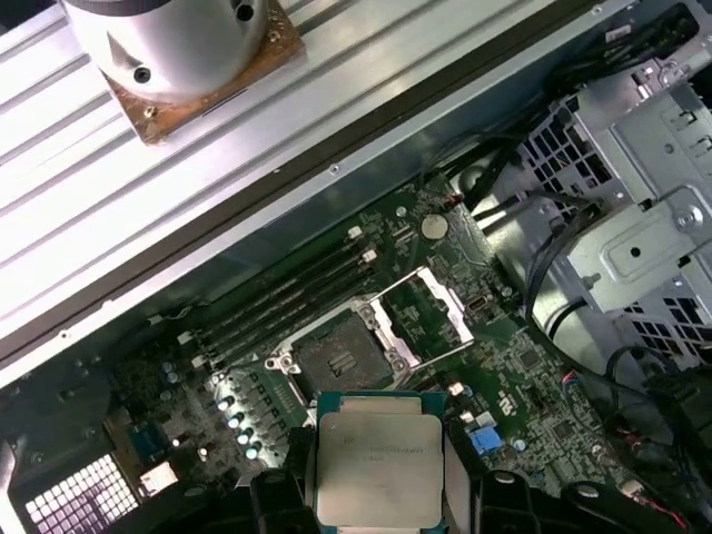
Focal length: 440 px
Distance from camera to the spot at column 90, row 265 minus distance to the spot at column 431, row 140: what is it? ~4.3 inches
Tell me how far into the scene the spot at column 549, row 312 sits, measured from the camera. ~13.7 inches
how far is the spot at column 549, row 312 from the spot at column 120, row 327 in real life ~12.1 inches
